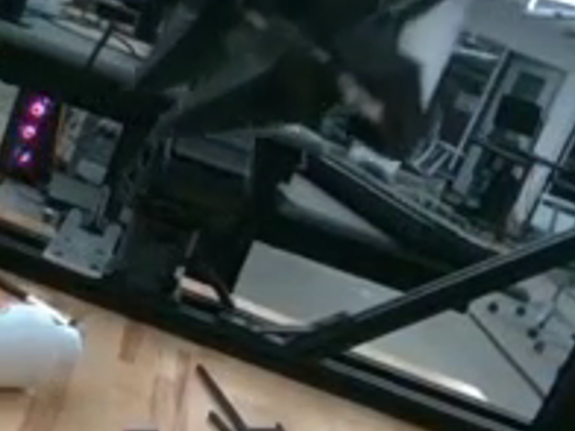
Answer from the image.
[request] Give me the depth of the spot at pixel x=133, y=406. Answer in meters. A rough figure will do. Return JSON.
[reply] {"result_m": 0.6}
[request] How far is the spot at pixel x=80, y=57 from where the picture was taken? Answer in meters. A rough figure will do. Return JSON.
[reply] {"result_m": 1.2}
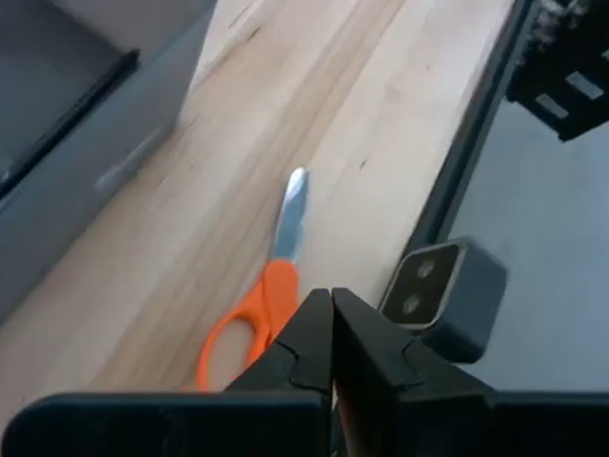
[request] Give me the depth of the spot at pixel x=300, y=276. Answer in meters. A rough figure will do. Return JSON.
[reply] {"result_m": 0.2}
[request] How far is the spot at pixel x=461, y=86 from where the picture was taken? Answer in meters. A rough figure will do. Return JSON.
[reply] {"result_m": 0.3}
